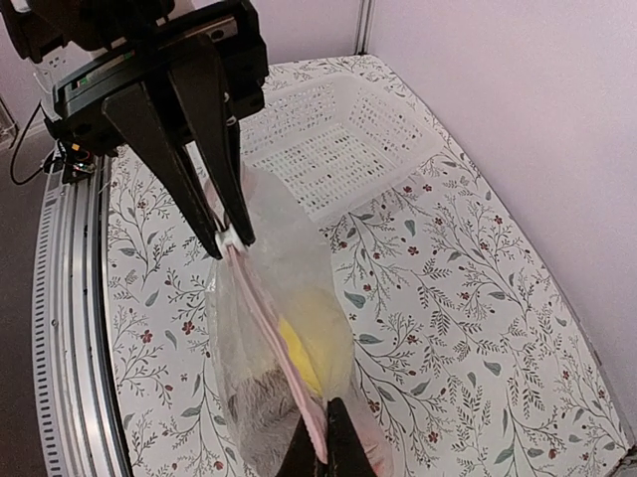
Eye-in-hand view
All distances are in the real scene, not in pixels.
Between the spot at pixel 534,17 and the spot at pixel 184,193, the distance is 583 millimeters.
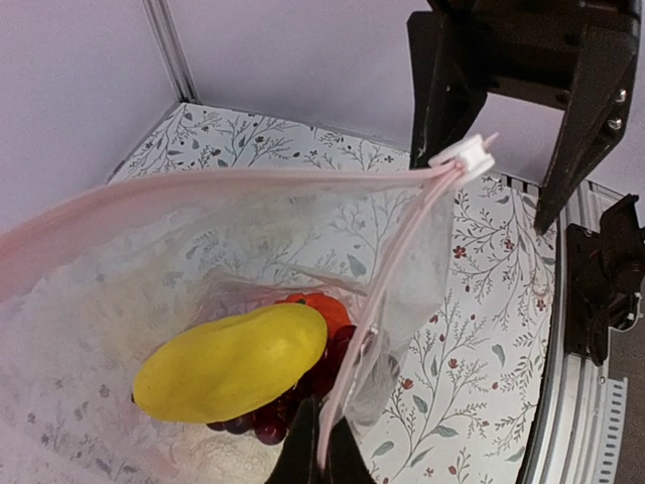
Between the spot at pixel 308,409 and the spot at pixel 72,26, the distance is 585 millimeters.
